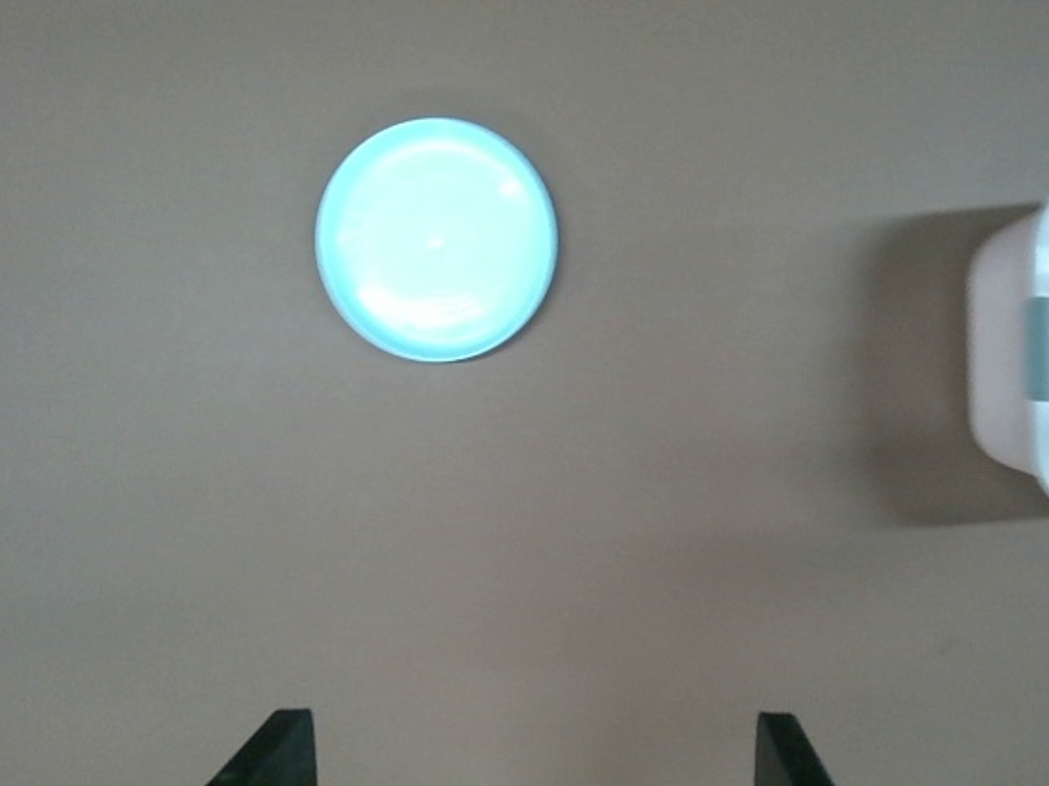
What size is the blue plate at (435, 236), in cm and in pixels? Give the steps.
Physical size ≈ 18.7 cm
Edge pixels: (351, 154), (521, 325)
Apparent size = sqrt((521 - 351)^2 + (325 - 154)^2) = 241 px
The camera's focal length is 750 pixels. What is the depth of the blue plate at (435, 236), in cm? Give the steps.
Distance from the camera = focal length * physical size / apparent size = 750 * 18.7 / 241 = 58.2 cm
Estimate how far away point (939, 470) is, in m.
0.63
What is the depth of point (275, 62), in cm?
58.6
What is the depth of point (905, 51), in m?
0.58
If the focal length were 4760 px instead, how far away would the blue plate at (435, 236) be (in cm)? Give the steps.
Distance from the camera = focal length * physical size / apparent size = 4760 * 18.7 / 241 = 369.3 cm
